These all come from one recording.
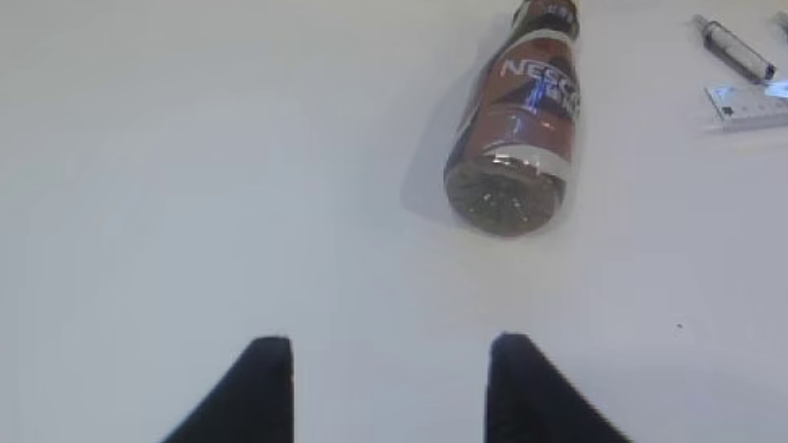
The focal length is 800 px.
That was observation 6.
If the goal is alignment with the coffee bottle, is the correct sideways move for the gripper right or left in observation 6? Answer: Right.
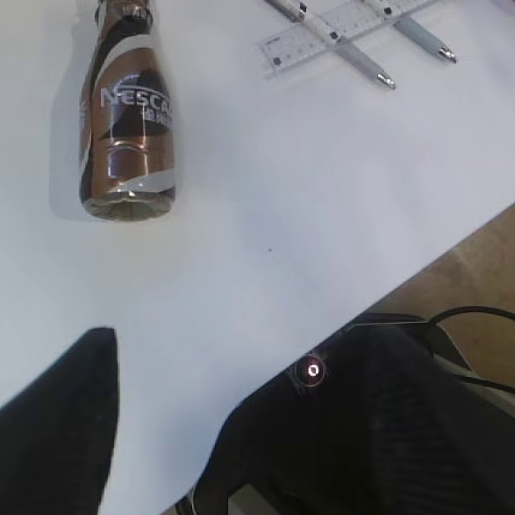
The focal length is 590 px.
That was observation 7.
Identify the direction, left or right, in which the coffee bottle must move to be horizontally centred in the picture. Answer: Right.
